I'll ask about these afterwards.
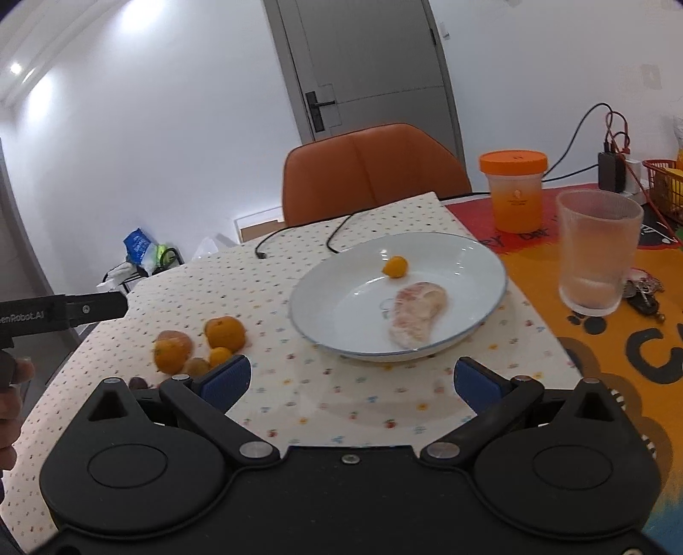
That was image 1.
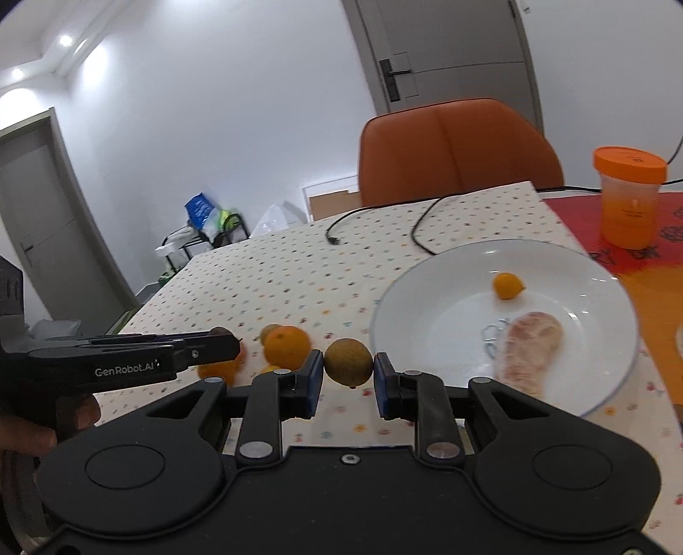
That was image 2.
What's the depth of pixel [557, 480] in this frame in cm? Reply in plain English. Seen from the camera, pixel [557, 480] lies at a depth of 4.1cm.
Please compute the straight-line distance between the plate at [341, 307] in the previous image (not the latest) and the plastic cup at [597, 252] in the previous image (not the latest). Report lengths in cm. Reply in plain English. The Euclidean distance from the plate at [341, 307] in the previous image (not the latest) to the plastic cup at [597, 252] in the previous image (not the latest) measures 25.6cm.
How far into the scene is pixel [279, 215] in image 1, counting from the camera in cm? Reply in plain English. The distance from the camera to pixel [279, 215] in image 1 is 181.1cm.
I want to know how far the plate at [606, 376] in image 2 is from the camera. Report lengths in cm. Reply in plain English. The plate at [606, 376] in image 2 has a depth from the camera of 14.4cm.
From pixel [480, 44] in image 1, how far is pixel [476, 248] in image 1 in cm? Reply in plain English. Straight-line distance, pixel [480, 44] in image 1 to pixel [476, 248] in image 1: 125.5cm.
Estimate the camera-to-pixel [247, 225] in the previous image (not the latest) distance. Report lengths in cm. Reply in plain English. The distance from the camera to pixel [247, 225] in the previous image (not the latest) is 182.5cm.
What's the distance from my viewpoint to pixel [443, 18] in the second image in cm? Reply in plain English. Relative to the camera, pixel [443, 18] in the second image sits at a depth of 114.3cm.
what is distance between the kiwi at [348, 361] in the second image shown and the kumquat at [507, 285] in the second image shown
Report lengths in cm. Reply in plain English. The kumquat at [507, 285] in the second image shown lies at a distance from the kiwi at [348, 361] in the second image shown of about 19.4cm.
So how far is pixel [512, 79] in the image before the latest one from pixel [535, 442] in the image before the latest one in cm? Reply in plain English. The direct distance between pixel [512, 79] in the image before the latest one and pixel [535, 442] in the image before the latest one works out to 129.2cm.
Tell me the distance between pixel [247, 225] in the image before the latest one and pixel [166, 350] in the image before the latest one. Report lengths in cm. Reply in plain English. The actual distance between pixel [247, 225] in the image before the latest one and pixel [166, 350] in the image before the latest one is close to 163.4cm.
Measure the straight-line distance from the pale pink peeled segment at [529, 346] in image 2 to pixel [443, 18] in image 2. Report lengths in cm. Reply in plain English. As the crow flies, the pale pink peeled segment at [529, 346] in image 2 to pixel [443, 18] in image 2 is 170.1cm.
